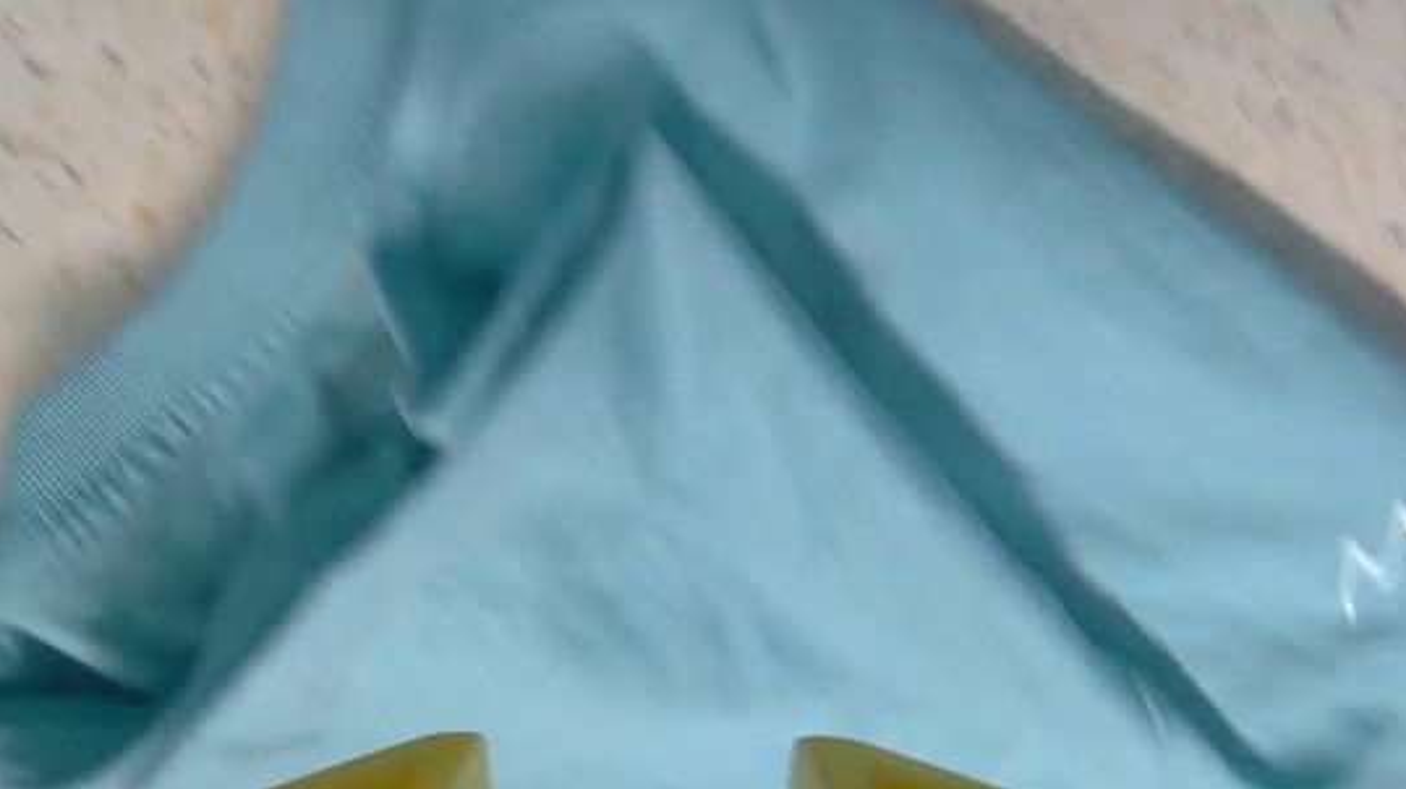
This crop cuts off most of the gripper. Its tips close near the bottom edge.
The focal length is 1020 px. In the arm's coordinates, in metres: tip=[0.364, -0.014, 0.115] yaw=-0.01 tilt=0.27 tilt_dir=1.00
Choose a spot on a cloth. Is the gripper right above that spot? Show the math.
Cloth: at (834, 523)
Spot straight below the gripper: (571, 503)
Gap right in the image ≈ 0.047 m
Gap up in the image ≈ -0.007 m
Image right, in the arm's axes = (cos(yaw), sin(yaw)) = (cos(-0.01), sin(-0.01)) = (1.000, -0.010)
Image up, in the arm's axes = (-sin(yaw), cos(yaw)) = (0.010, 1.000)
Move = gap right × image right + gap up × image up = 0.047 × (1.000, -0.010) + (-0.007) × (0.010, 1.000) = (0.047, -0.007) m
New position = tip + move = (0.364, -0.014) + (0.047, -0.007) = (0.411, -0.021) m
Distance to move = √(0.047² + (-0.007)²) = 0.048 m
Lined up (within 0.02 m)? 0.048 ≥ 0.02, so no
